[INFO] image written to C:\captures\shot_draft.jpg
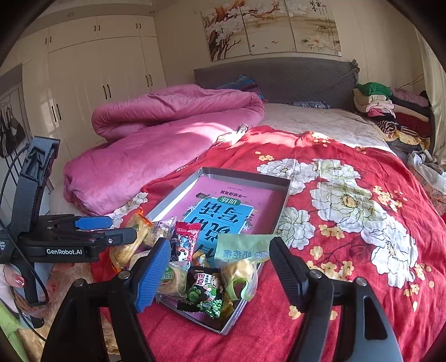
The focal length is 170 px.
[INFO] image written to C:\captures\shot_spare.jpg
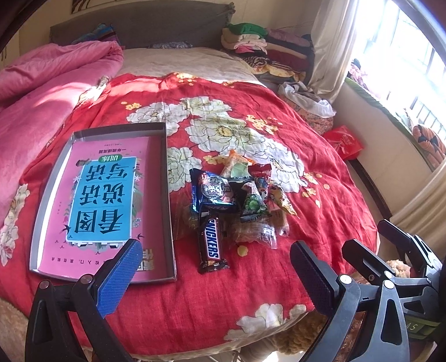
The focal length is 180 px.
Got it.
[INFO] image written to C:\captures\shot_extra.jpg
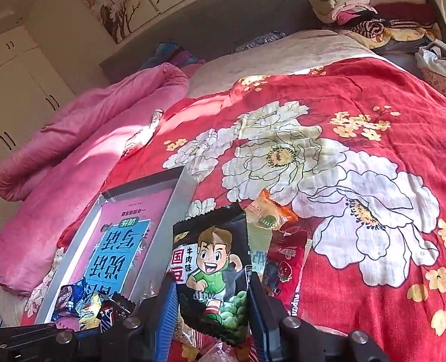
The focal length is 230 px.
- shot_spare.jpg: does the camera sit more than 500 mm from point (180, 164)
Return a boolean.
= false
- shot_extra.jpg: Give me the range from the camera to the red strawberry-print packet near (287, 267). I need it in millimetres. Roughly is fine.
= 133
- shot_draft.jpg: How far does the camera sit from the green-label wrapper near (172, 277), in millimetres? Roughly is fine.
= 174
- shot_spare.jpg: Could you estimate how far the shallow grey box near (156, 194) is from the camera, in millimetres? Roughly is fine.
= 269
